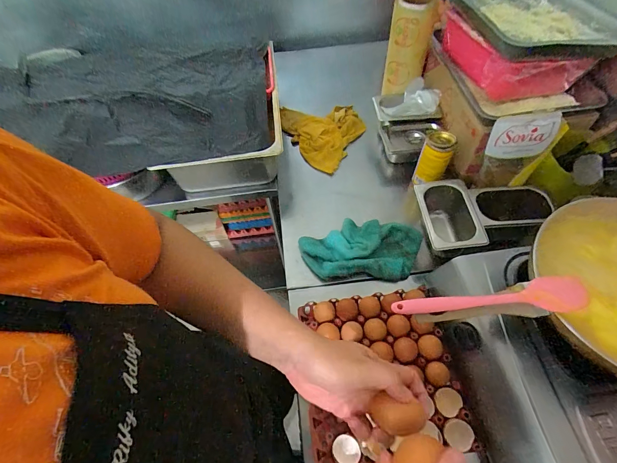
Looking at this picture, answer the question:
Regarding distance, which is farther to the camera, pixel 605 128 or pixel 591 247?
pixel 605 128

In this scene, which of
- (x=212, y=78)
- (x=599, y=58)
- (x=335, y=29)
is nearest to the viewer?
(x=599, y=58)

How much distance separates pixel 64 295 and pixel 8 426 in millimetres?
79

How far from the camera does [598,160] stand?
1.962 ft

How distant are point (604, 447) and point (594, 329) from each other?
0.160 meters

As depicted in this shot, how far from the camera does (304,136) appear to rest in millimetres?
960

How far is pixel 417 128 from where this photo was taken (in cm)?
89.2

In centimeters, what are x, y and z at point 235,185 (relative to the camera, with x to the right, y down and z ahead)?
(-19.9, -12.4, 87.9)

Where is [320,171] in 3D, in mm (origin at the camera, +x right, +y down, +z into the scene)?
(33, -167, 903)

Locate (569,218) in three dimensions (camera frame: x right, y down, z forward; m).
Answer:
(0.447, -0.022, 0.555)

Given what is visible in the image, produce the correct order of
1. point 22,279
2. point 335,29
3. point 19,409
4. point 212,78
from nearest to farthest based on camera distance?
1. point 19,409
2. point 22,279
3. point 212,78
4. point 335,29

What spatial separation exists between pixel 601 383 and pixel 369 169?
64.3 cm

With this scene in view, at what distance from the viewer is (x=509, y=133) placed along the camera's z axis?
2.100 feet

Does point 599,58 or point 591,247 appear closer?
point 591,247

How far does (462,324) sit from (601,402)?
0.207 m

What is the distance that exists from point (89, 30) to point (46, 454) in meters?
1.511

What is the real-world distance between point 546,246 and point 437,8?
631 millimetres

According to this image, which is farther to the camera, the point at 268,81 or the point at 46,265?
the point at 268,81

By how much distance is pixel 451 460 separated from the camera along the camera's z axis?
235mm

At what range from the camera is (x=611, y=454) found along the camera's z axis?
45.0 centimetres

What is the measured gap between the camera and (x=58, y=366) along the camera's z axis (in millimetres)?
185

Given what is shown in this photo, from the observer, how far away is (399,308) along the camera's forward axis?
445 millimetres

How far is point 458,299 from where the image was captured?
0.448 meters
